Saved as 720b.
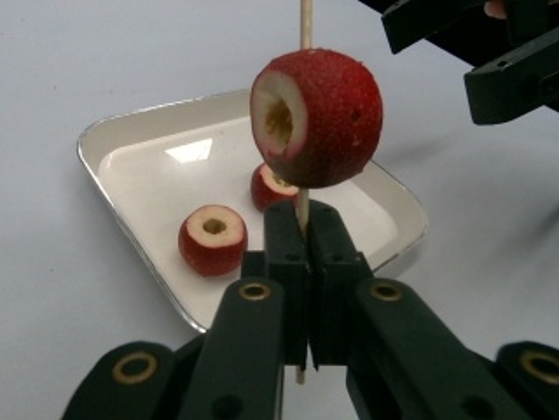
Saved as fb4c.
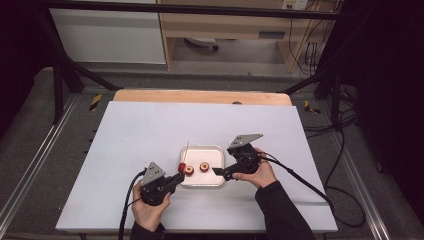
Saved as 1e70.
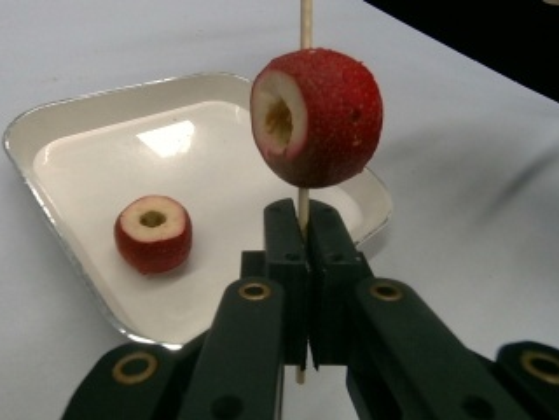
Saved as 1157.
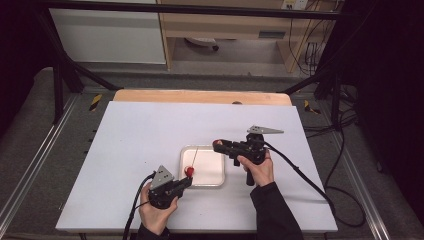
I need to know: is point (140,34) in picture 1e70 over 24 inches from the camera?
No
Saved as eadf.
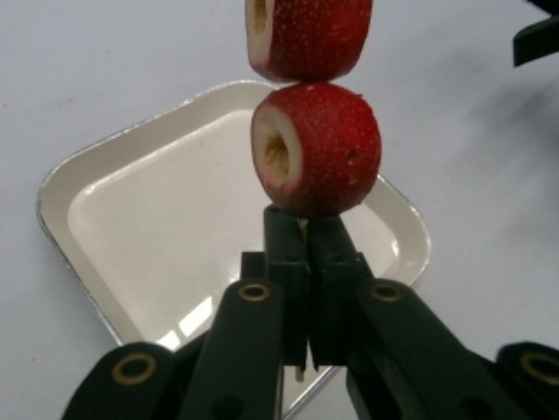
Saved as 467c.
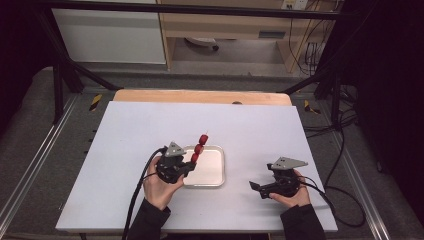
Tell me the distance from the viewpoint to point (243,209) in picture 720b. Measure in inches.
8.0
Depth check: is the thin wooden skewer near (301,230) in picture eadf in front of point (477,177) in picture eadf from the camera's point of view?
Yes
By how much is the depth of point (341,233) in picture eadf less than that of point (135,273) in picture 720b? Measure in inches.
2.8
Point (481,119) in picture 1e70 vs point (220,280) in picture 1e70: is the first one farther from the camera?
Yes
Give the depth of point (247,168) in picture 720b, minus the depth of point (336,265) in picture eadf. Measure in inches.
5.9
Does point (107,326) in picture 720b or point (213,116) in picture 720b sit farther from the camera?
point (213,116) in picture 720b
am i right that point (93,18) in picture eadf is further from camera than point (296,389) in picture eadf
Yes
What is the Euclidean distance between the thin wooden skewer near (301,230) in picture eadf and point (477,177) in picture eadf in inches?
7.8
